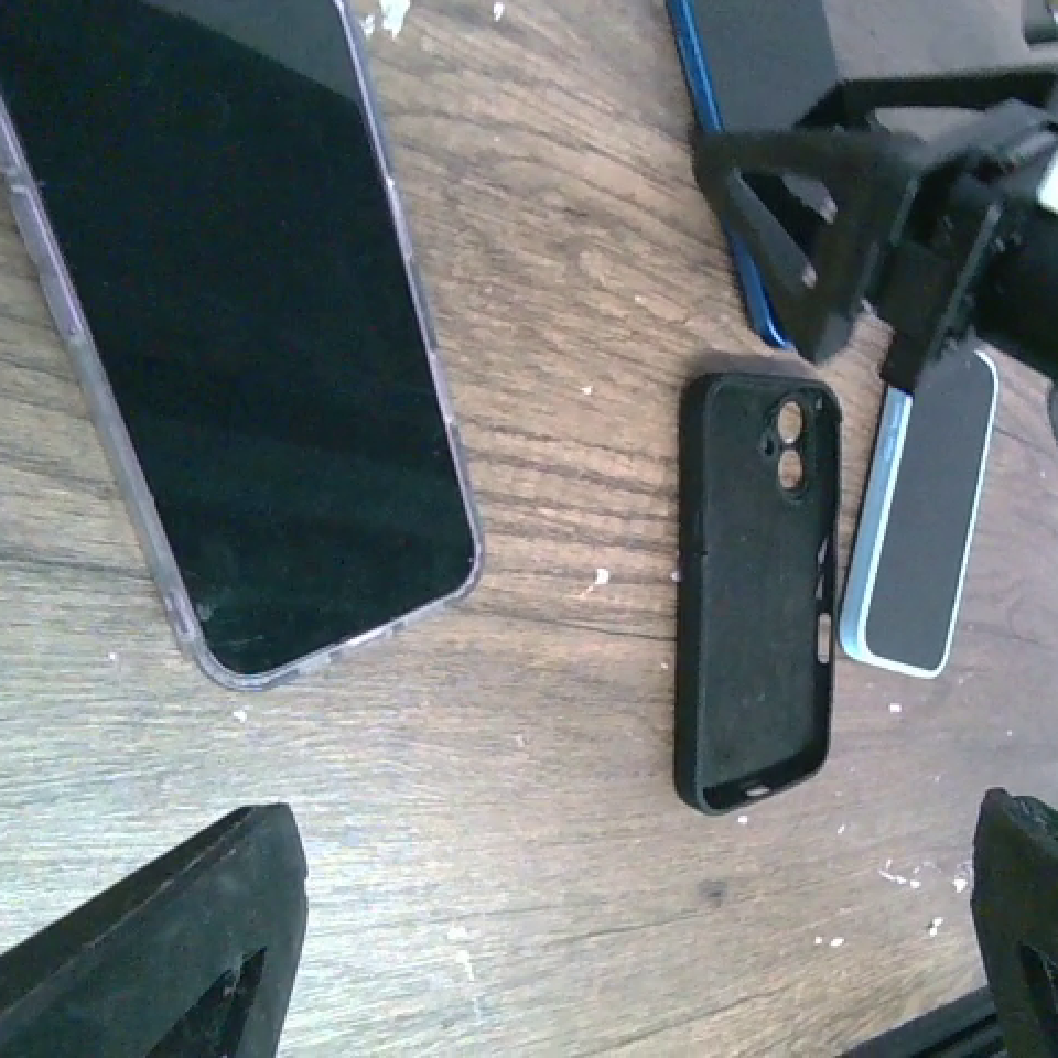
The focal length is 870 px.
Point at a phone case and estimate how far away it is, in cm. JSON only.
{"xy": [759, 530], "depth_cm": 30.7}
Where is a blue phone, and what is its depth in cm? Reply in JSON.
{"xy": [759, 56], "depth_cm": 28.5}
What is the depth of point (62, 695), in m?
0.173
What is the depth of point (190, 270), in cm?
17.4
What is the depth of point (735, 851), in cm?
32.1
